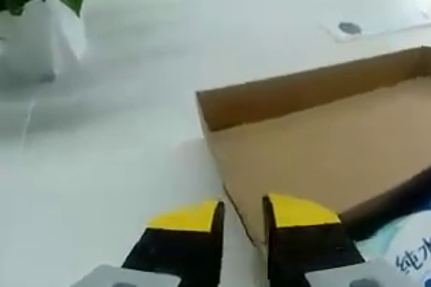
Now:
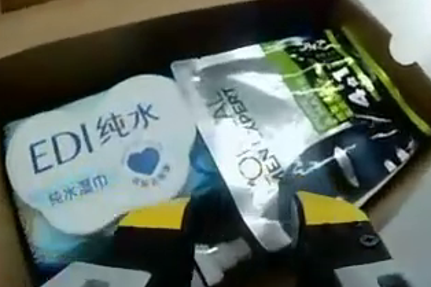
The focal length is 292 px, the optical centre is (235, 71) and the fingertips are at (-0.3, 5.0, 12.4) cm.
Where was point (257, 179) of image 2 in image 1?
out of view
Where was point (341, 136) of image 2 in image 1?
out of view
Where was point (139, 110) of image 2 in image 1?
[425, 244]
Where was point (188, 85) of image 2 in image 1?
out of view
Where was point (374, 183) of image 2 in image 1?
out of view
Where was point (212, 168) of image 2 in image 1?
out of view
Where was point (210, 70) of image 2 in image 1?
out of view
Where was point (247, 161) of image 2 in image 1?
out of view
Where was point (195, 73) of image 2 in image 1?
out of view
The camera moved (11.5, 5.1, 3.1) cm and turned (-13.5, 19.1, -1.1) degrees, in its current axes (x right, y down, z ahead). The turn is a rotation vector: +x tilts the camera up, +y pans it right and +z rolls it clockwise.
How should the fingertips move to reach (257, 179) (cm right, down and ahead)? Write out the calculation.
In image 1: out of view, so can't triangulate
Depth ≈ 13.5 cm
Right of the camera ≈ 1.1 cm
Down from the camera ≈ 5.3 cm
From the fingertips = (right, down, depth) − fingertips = (1.1, 5.3, 13.5) − (-0.3, 5.0, 12.4) = (1.4, 0.3, 1.1) cm
Between the fingers? maybe
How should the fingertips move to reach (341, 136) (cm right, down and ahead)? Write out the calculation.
In image 1: out of view, so can't triangulate
Depth ≈ 16.4 cm
Right of the camera ≈ 6.3 cm
Down from the camera ≈ 3.9 cm
From the fingertips = (right, down, depth) − fingertips = (6.3, 3.9, 16.4) − (-0.3, 5.0, 12.4) = (6.6, -1.1, 4.0) cm
Between the fingers? no
